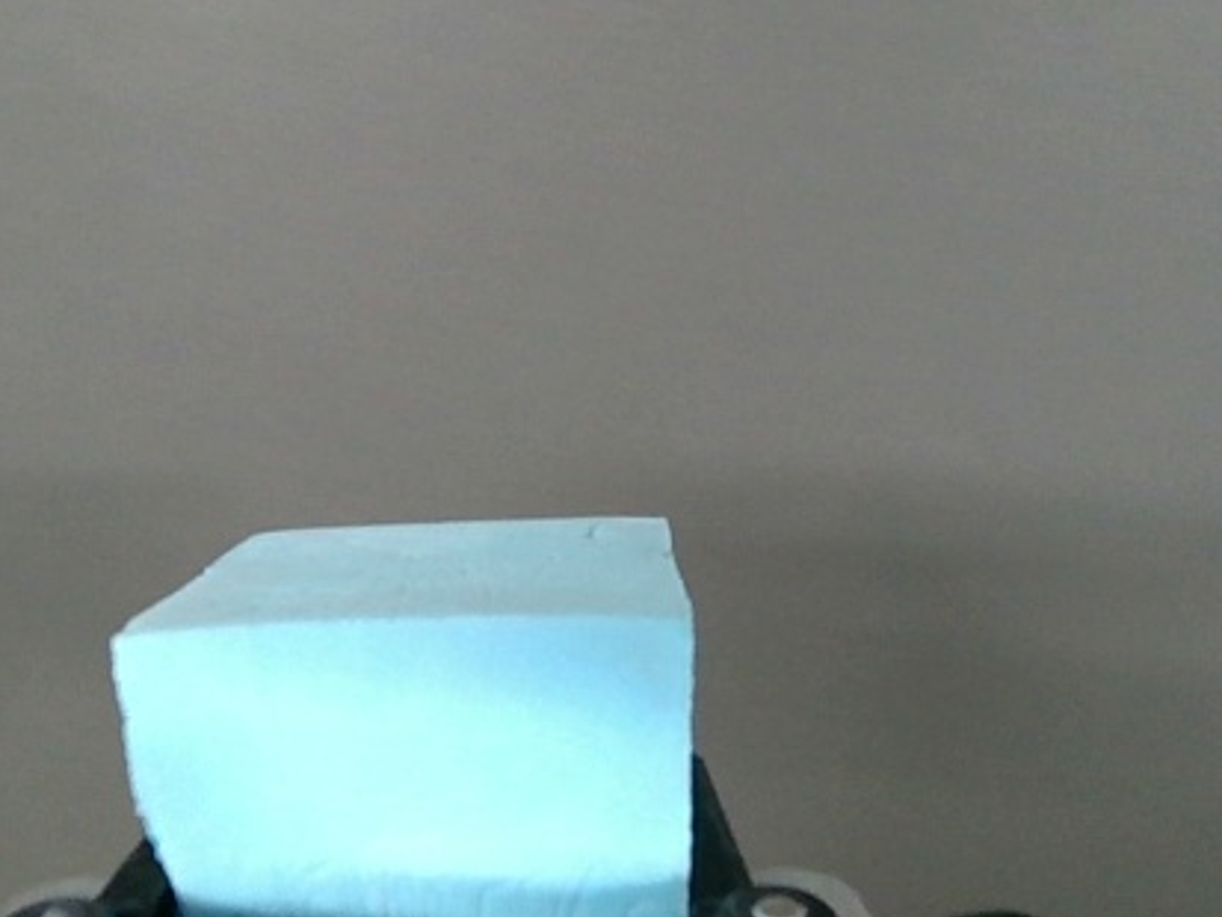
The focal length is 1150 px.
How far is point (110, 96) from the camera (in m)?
0.39
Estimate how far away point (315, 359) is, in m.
0.41
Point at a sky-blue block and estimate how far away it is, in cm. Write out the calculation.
Location: (409, 738)
Opposite edges: (143, 820), (687, 820)
Size in pixels = 687 - 143 = 544 px
Actual size ≈ 5.9 cm
Depth = focal length × actual size / size in pixels = 1150 × 5.9 / 544 = 12.5 cm
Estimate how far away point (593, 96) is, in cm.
38.2
